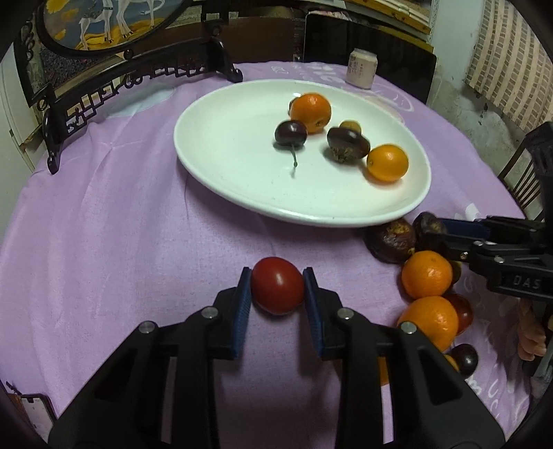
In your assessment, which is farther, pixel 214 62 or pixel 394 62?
pixel 394 62

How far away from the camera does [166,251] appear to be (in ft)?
0.43

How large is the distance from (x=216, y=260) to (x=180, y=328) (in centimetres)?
6.7

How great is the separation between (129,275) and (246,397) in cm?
10.9

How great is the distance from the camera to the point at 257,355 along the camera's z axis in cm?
10.0

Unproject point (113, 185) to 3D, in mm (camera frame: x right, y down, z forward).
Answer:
(-164, -34, 166)

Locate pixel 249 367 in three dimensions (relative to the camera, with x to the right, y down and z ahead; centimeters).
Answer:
(-1.5, 8.1, 9.5)

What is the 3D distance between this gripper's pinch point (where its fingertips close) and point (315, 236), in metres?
0.04

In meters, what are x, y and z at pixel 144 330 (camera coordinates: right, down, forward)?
(-0.052, 0.043, 0.063)

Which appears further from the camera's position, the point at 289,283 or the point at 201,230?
the point at 201,230

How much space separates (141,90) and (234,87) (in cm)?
28.8

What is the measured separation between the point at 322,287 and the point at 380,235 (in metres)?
0.05

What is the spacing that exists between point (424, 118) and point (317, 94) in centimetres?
29.8

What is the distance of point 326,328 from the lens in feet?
0.24

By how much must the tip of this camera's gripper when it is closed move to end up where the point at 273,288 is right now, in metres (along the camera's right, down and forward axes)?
(-0.001, -0.001, -0.028)

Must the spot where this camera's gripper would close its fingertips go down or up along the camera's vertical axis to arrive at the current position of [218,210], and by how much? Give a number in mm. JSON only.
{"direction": "up", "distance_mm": 42}

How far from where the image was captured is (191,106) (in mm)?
191

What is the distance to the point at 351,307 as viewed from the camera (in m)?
0.12

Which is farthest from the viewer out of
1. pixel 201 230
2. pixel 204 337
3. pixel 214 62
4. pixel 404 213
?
pixel 214 62

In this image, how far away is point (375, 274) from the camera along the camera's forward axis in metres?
0.13

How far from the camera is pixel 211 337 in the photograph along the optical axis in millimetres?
67

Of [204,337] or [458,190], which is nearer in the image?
[204,337]

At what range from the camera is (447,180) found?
0.21 m

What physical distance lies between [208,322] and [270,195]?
10.3 centimetres

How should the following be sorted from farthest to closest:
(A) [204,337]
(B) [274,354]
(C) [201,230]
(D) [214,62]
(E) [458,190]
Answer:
(D) [214,62] → (E) [458,190] → (C) [201,230] → (B) [274,354] → (A) [204,337]

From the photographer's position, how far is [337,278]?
0.13 meters

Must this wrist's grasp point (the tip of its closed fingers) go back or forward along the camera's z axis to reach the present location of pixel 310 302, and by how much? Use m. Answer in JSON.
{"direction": "back", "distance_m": 0.039}
